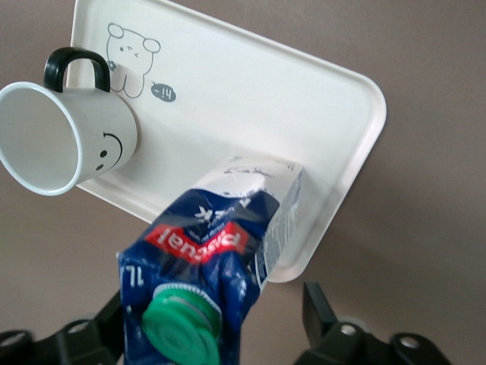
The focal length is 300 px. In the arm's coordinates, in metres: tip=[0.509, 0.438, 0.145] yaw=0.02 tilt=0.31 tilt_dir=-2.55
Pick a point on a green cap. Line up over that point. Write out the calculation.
Green cap: pixel (181, 319)
Where the gripper would land: (270, 202)
Gap right in the picture: about 0.000 m
Gap up in the picture: about 0.024 m, after correcting for the viewing angle (in raw pixels, the point is below the landing spot)
Picture right, in the arm's axes = (cos(yaw), sin(yaw)) = (cos(0.02), sin(0.02)) = (1.000, 0.020)
Picture up, in the arm's axes = (-sin(yaw), cos(yaw)) = (-0.020, 1.000)
Move = gap right * picture right + gap up * picture up = 0.000 * (1.000, 0.020) + 0.024 * (-0.020, 1.000) = (0.000, 0.024) m
Target = tip + move = (0.509, 0.438) + (0.000, 0.024) = (0.509, 0.462) m
Distance to move = sqrt(0.000^2 + 0.024^2) = 0.024 m
Lined up before the move (within 0.02 m)? 0.024 >= 0.02, so no
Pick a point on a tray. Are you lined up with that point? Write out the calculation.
Tray: pixel (215, 91)
Where the gripper would land: (270, 202)
Gap right in the picture: about -0.054 m
Gap up in the picture: about 0.109 m
Picture right, in the arm's axes = (cos(yaw), sin(yaw)) = (cos(0.02), sin(0.02)) = (1.000, 0.020)
Picture up, in the arm's axes = (-sin(yaw), cos(yaw)) = (-0.020, 1.000)
Move = gap right * picture right + gap up * picture up = -0.054 * (1.000, 0.020) + 0.109 * (-0.020, 1.000) = (-0.056, 0.108) m
Target = tip + move = (0.509, 0.438) + (-0.056, 0.108) = (0.453, 0.546) m
Distance to move = sqrt((-0.056)^2 + 0.108^2) = 0.122 m
Lined up (within 0.02 m)? 0.122 >= 0.02, so no
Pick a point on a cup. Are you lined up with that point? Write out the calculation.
Cup: pixel (63, 137)
Where the gripper would land: (270, 202)
Gap right in the picture: about -0.212 m
Gap up in the picture: about 0.067 m
Picture right, in the arm's axes = (cos(yaw), sin(yaw)) = (cos(0.02), sin(0.02)) = (1.000, 0.020)
Picture up, in the arm's axes = (-sin(yaw), cos(yaw)) = (-0.020, 1.000)
Move = gap right * picture right + gap up * picture up = -0.212 * (1.000, 0.020) + 0.067 * (-0.020, 1.000) = (-0.213, 0.063) m
Target = tip + move = (0.509, 0.438) + (-0.213, 0.063) = (0.296, 0.501) m
Distance to move = sqrt((-0.213)^2 + 0.063^2) = 0.222 m
Lined up (within 0.02 m)? 0.222 >= 0.02, so no
